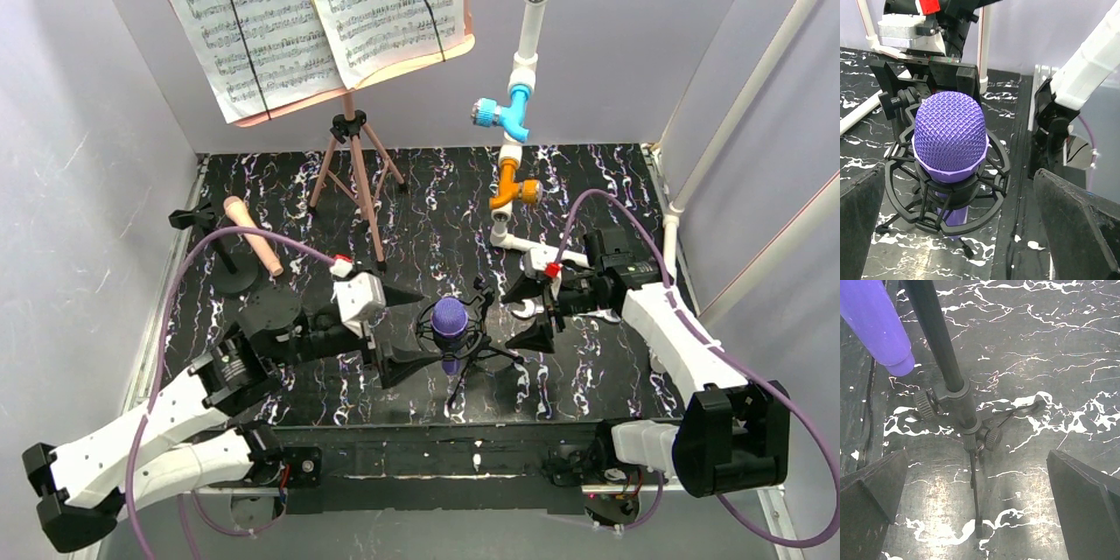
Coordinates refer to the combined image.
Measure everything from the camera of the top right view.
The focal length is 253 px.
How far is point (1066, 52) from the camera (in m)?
0.696
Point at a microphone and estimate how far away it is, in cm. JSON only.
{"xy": [948, 135], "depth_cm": 13.7}
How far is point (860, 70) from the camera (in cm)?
72.9
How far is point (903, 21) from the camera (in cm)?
25.3
